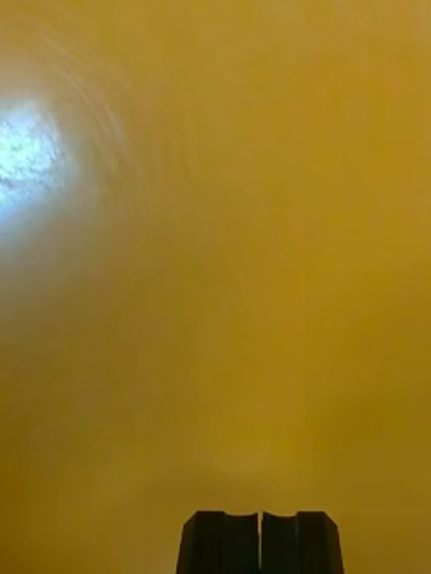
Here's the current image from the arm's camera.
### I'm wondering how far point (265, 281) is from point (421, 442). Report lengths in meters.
About 0.040 m, straight-line.

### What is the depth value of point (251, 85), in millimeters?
105 mm from the camera.

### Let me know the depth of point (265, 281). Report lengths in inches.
Looks like 4.5 in.

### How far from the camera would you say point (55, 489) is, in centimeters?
Roughly 13.9 cm.

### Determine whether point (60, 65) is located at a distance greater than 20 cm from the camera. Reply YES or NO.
NO

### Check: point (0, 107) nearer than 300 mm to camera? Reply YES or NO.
YES

